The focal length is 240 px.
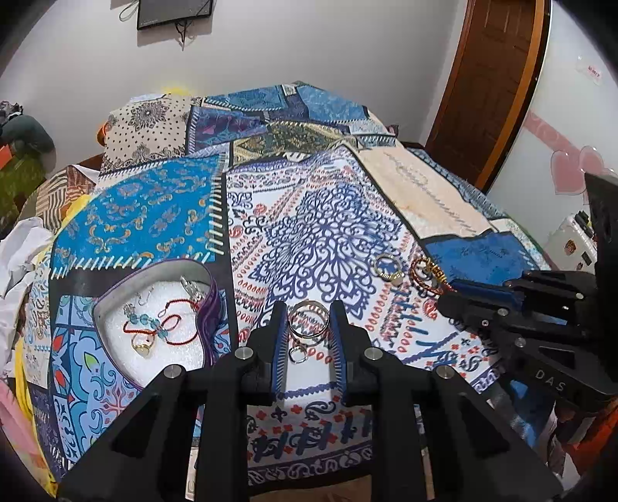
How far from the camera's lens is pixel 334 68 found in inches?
47.66

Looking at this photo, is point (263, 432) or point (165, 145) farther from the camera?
point (165, 145)

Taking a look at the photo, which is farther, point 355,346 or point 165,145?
point 165,145

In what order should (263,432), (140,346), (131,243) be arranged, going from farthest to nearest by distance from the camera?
(131,243) → (140,346) → (263,432)

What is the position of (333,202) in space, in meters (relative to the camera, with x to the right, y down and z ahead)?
(0.020, -0.040, 0.204)

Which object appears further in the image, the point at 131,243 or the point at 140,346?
the point at 131,243

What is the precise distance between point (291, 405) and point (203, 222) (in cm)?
18.8

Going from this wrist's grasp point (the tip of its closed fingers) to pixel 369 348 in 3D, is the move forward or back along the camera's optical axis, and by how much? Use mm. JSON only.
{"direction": "back", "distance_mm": 46}

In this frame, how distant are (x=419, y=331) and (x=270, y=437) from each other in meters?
0.105

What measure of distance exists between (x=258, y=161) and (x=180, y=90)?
1.219 meters

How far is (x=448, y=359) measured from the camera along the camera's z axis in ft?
0.357

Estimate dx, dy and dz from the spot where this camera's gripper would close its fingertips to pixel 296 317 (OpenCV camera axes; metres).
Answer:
(-0.007, 0.005, 0.004)

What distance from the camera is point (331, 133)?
463 millimetres

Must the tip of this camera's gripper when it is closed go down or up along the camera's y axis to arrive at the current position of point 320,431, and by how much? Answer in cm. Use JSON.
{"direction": "down", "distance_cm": 4.8}

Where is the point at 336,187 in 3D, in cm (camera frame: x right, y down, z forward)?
(2.5, -5.8, 21.9)

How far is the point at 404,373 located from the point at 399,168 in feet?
1.088

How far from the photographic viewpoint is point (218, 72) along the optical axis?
0.983 meters

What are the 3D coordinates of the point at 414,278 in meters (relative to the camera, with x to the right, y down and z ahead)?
(0.076, 0.021, 0.161)

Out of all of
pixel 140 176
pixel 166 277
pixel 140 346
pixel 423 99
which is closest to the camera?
pixel 140 346

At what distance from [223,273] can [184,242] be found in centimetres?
5.4

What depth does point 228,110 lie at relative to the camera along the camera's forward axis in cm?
54.5

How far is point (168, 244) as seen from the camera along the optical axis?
203 millimetres

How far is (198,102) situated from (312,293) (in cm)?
63.2

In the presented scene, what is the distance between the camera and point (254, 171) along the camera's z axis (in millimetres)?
281

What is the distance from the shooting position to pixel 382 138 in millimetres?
548

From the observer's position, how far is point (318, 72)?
120.5 centimetres

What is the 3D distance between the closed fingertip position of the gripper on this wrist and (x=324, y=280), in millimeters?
27
